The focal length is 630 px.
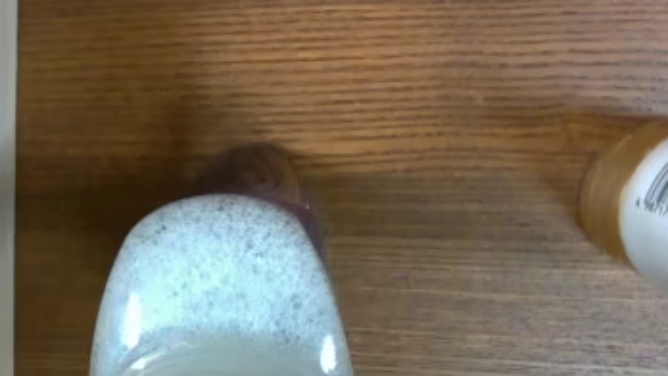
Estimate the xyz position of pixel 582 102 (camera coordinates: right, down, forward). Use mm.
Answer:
(74, -26, 205)

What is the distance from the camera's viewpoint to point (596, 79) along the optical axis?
20.4cm

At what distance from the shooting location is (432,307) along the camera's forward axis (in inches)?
8.33

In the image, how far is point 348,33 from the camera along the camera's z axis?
195 mm

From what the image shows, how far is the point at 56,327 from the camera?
0.663ft

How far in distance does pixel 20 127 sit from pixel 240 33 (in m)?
0.078

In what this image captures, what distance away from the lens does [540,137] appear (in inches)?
8.08

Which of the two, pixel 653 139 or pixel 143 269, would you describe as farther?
pixel 653 139

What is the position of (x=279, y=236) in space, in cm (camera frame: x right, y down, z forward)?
(-1.0, 0.8, 10.7)

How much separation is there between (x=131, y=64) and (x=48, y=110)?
0.031 meters

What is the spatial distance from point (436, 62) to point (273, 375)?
13.4cm

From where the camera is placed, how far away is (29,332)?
0.661 ft

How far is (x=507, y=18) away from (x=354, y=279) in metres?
0.093

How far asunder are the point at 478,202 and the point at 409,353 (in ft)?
0.181

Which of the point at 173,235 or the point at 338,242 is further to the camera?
the point at 338,242

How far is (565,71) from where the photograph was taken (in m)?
0.203

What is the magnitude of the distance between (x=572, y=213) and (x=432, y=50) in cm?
6.8

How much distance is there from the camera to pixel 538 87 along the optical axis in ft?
0.665

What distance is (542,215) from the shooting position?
0.209m

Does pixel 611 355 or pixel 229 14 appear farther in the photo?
pixel 611 355

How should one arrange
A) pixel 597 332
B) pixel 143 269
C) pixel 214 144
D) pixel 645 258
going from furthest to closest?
pixel 597 332 > pixel 214 144 > pixel 645 258 > pixel 143 269

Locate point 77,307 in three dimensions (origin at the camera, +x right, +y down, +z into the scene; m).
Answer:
(-0.088, 0.041, 0.202)

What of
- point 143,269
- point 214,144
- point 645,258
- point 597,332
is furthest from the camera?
point 597,332
